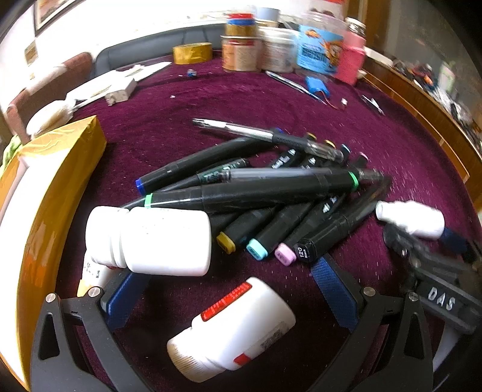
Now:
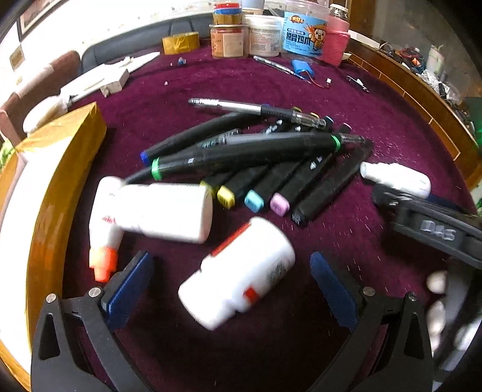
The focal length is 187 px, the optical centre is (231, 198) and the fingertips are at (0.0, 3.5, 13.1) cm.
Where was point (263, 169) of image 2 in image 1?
[270, 211]
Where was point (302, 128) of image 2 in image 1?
[317, 160]
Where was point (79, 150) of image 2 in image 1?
[73, 168]
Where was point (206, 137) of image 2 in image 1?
[209, 165]
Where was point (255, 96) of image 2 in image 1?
[267, 117]
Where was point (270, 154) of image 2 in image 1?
[280, 196]
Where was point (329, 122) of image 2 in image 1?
[346, 153]
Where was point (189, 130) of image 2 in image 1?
[191, 156]
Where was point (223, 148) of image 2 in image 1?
[226, 186]
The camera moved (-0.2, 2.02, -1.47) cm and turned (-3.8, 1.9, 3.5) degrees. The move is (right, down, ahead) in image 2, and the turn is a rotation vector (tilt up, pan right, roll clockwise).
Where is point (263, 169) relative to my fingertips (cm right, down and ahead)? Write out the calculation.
Match in image 1: (270, 211)
Lens distortion: small
With the camera's turn undone = (270, 211) rotated by (3.8, -1.9, -3.5) degrees = (264, 196)
Disparity in y = 196 - 169 = 27 px
Pixels from centre = 196 - 198 = -2 px
Depth = (focal length · move down - pixels from centre · move ahead) / disparity = (187 · 2.02 - (-2) · (-1.47)) / 27 = (377.74 - 2.94) / 27 = 374.8 / 27 = 13.9 cm
Right of the camera = (x - centre x) · depth / focal length = (263 - 231) · 13.9 / 187 = 2.4 cm
Down from the camera = (y - centre y) · depth / focal length = (169 - 198) · 13.9 / 187 = -2.2 cm
Offset = (right, down, depth) - fingertips = (2.4, -2.2, 13.9) - (0.0, 3.5, 13.1) = (2.4, -5.7, 0.8) cm
Between the fingers? no
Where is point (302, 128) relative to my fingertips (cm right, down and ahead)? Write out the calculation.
Match in image 1: (317, 160)
Lens distortion: too large to triangulate
Estimated depth ≈ 15.9 cm
Right of the camera ≈ 6.8 cm
Down from the camera ≈ -6.7 cm
Offset = (right, down, depth) - fingertips = (6.8, -6.7, 15.9) - (0.0, 3.5, 13.1) = (6.8, -10.2, 2.8) cm
Between the fingers? no
